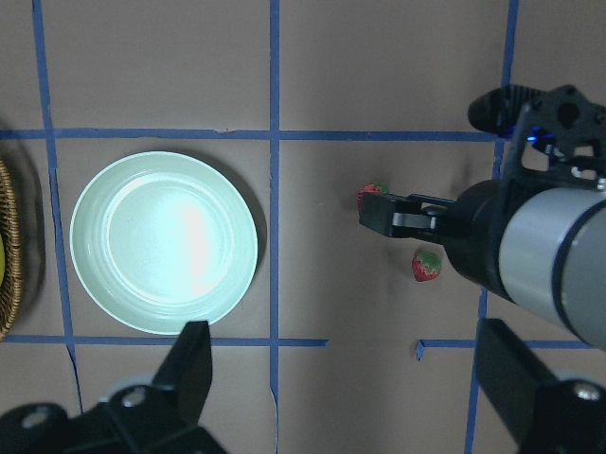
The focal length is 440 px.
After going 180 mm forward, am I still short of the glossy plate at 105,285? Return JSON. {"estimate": true}
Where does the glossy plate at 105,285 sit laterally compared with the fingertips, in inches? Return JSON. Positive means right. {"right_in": -9.7}
